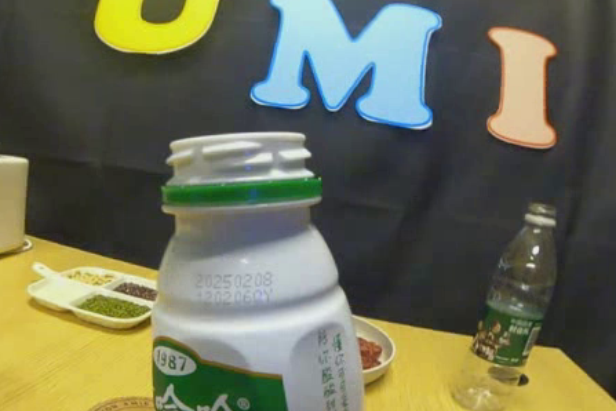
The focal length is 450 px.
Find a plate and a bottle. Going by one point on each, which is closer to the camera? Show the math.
Plate: pixel (370, 331), depth ≈ 52.6 cm
Bottle: pixel (259, 393), depth ≈ 8.9 cm
Comparison: 8.9 < 52.6
Answer: bottle
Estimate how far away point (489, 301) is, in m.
0.40
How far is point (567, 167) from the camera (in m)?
0.77
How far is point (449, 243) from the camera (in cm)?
83.2
